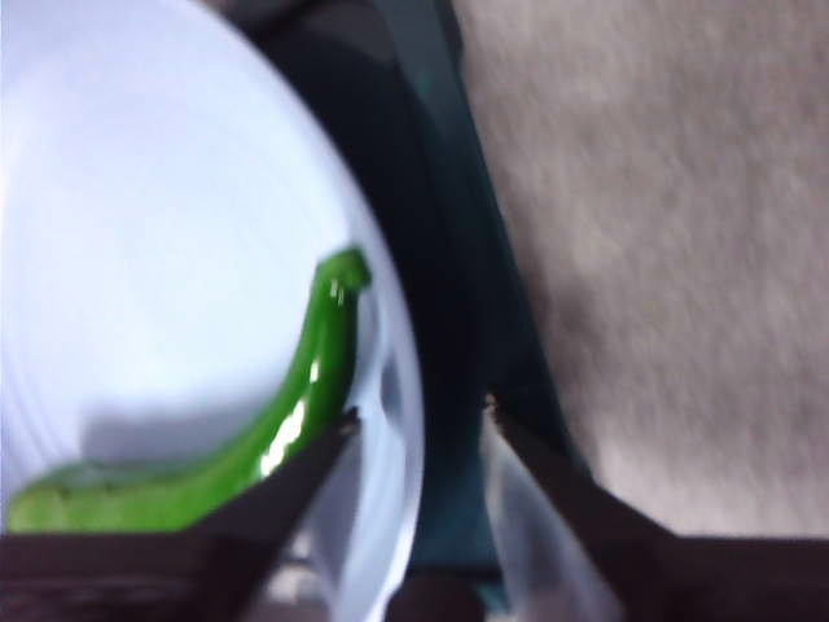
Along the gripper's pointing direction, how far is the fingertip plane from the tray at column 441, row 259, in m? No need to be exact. 0.03m
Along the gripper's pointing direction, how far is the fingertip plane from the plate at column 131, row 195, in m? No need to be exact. 0.07m
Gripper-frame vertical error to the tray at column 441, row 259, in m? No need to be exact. Up: 0.03m
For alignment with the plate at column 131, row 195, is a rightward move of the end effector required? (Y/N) N
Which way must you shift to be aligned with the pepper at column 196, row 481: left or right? Left
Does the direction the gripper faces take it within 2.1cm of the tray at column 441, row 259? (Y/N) N
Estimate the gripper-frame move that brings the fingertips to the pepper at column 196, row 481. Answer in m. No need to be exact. Left: 0.06m, down: 0.02m, forward: 0.02m
